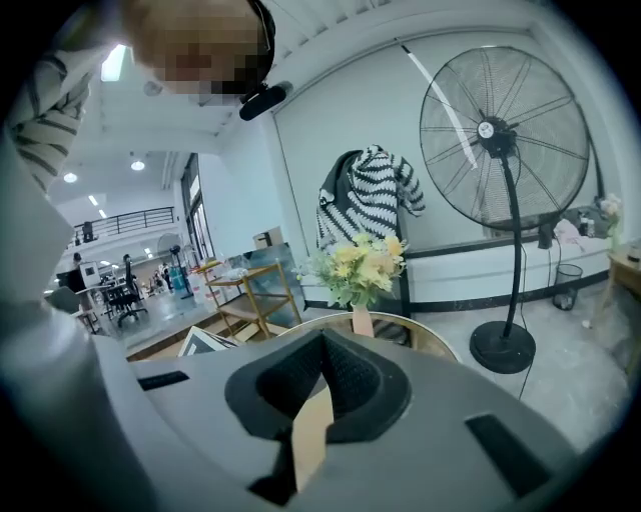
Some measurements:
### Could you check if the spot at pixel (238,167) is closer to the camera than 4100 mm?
yep

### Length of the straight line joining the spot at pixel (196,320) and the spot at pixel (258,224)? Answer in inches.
Looks like 54.5 in.

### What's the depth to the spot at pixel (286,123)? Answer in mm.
Roughly 1457 mm from the viewpoint.

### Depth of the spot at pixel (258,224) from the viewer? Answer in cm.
Close to 179.4 cm.

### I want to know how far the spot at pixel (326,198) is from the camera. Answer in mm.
That's 751 mm.

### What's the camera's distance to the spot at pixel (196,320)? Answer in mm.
Estimated at 1373 mm.

